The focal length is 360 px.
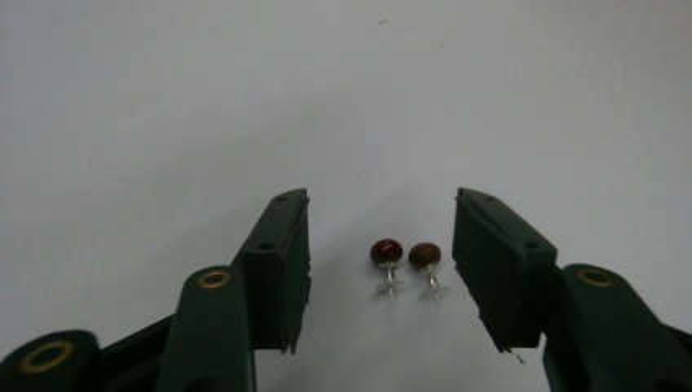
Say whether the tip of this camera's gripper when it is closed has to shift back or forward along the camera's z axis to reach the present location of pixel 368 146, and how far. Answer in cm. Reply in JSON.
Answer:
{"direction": "forward", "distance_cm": 4.3}

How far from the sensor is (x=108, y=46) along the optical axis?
179 millimetres

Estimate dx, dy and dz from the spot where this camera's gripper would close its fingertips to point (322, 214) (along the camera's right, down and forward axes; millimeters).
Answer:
(-19, 0, 26)

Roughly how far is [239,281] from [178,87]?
0.136 metres

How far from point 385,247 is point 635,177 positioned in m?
0.120

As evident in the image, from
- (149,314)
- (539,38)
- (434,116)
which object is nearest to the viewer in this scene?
(149,314)

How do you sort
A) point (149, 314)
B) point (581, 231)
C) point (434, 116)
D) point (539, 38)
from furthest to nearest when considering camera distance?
point (539, 38) → point (434, 116) → point (581, 231) → point (149, 314)

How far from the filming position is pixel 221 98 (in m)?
0.166

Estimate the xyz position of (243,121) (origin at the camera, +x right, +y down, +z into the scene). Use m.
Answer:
(-0.046, -0.034, 0.160)

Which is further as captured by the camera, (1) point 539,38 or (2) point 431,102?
(1) point 539,38

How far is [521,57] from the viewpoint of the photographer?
7.50 inches

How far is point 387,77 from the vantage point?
0.178 meters

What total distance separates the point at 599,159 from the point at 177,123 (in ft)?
0.628

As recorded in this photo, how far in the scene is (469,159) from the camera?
0.511ft

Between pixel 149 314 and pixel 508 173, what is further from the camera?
pixel 508 173

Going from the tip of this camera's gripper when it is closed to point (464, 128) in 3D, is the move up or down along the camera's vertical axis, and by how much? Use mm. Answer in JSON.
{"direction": "up", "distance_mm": 39}

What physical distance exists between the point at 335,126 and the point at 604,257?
4.78 inches

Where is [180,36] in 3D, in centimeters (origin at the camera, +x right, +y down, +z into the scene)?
(-8.7, -8.4, 18.5)

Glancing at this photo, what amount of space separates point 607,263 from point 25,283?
0.696ft

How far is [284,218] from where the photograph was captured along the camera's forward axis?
8.4 centimetres

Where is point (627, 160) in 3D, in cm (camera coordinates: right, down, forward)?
(12.8, -1.6, 16.0)

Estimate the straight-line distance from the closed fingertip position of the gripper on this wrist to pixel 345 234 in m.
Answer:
0.026

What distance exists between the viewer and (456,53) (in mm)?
190

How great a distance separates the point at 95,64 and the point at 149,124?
0.052 metres

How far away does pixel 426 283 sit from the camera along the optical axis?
0.128 meters

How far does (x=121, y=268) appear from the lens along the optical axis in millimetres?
125

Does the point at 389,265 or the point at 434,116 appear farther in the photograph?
the point at 434,116
